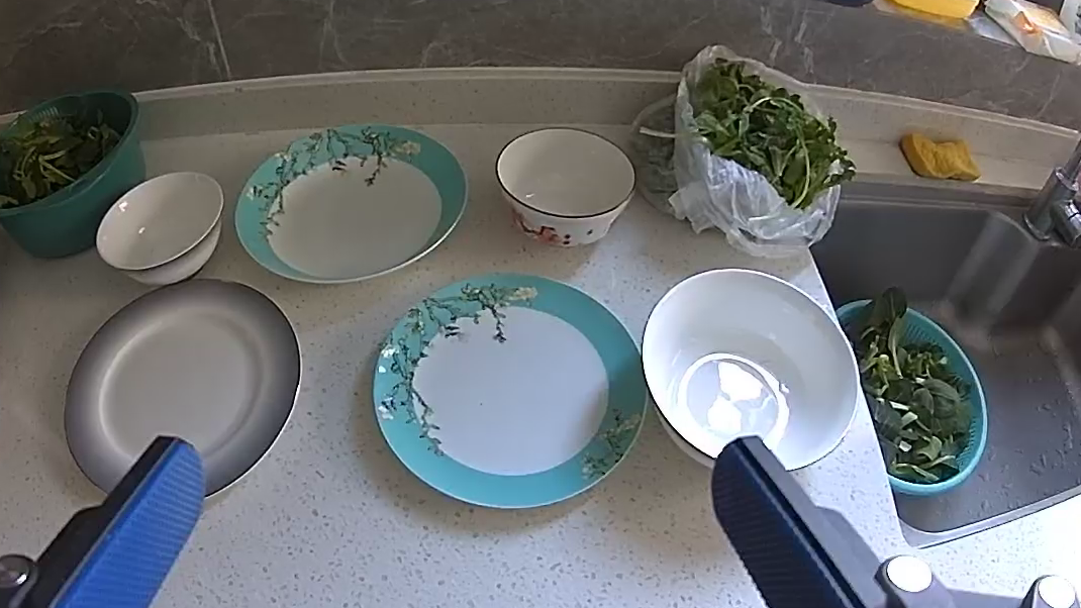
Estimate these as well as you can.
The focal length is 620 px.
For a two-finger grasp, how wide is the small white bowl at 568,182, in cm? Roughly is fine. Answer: about 11 cm
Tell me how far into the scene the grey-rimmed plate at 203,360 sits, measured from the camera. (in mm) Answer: about 441 mm
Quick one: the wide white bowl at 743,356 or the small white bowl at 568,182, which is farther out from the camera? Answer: the small white bowl
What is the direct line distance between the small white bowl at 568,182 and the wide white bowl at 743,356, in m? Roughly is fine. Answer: about 0.21 m
